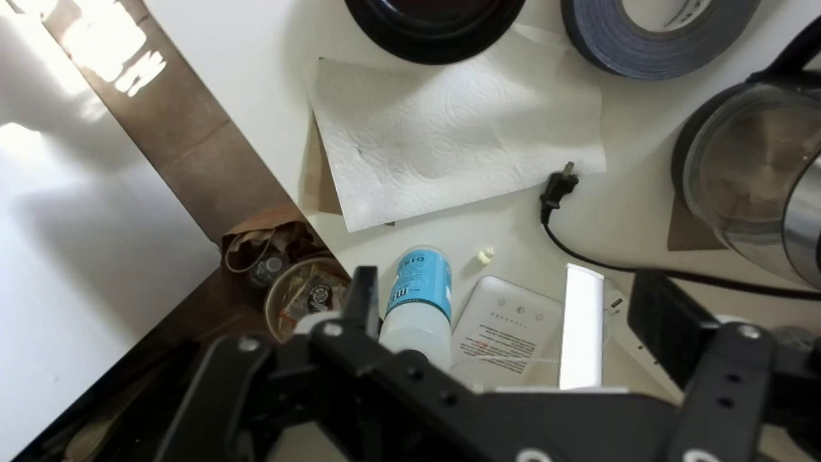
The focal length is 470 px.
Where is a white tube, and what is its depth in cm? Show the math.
Pixel: (583, 327)
Opposite edges: (563, 326), (604, 328)
Size in the image = √((604 - 563)² + (328 - 326)²) = 41 px
Actual size ≈ 3.4 cm
Distance from the camera = focal length · actual size / size in the image = 470 · 3.4 / 41 = 39.0 cm
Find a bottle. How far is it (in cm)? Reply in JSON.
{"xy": [420, 288], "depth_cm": 43.5}
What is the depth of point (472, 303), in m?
0.547
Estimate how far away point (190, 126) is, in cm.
126.5
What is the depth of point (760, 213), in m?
0.349
